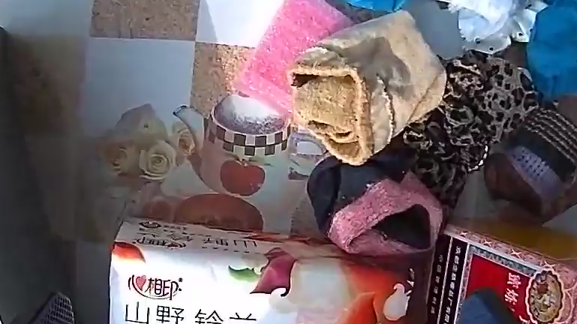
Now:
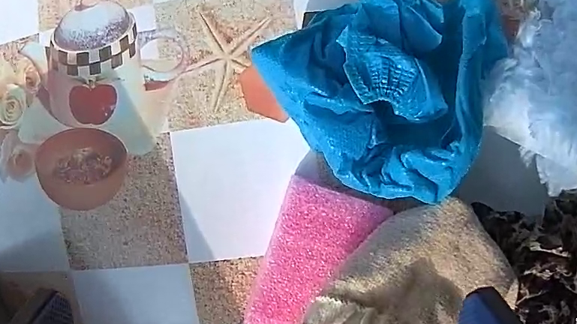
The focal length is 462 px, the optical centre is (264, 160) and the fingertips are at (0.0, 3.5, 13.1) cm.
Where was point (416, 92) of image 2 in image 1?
out of view
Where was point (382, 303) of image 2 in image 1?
[354, 57]
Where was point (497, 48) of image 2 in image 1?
out of view
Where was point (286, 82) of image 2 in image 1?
out of view
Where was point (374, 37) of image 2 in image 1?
out of view
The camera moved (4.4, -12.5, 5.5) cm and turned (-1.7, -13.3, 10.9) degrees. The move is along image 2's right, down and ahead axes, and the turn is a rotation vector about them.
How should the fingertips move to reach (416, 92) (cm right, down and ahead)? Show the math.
Match in image 1: out of view, so can't triangulate
Depth by eye ≈ 15.5 cm
Right of the camera ≈ 5.3 cm
Down from the camera ≈ -2.4 cm
Offset = (right, down, depth) − fingertips = (5.3, -2.4, 15.5) − (0.0, 3.5, 13.1) = (5.3, -5.9, 2.4) cm
Would closing now pinch that exact spot? no
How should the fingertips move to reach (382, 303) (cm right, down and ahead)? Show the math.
Match in image 1: (354, 57)
Lens distortion: small
Corrected for the turn = (354, 57) rotated by (1.7, 13.3, -10.9) degrees = (448, 7)
Shift in y = 7 − 303 = -296 px
Pixels from centre = 7 − 160 = -153 px
Depth = (focal length × move down − pixels from centre × move ahead) ÷ shift = (462 × (-12.5) − (-153) × 5.5) ÷ (-296) = (-5775 − (-841.5)) ÷ (-296) = -4933.5 ÷ (-296) = 16.7 cm
Right of the camera ≈ 4.5 cm
Down from the camera ≈ 5.5 cm
Offset = (right, down, depth) − fingertips = (4.5, 5.5, 16.7) − (0.0, 3.5, 13.1) = (4.5, 2.0, 3.6) cm
Would closing now pinch that exact spot? no
